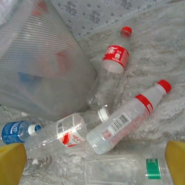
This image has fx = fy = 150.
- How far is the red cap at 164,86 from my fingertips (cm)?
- 26.7 cm
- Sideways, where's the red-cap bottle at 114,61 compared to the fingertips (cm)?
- 5.1 cm to the right
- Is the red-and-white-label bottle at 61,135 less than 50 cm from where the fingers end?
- yes
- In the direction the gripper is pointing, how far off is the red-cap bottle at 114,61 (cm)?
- 29.7 cm
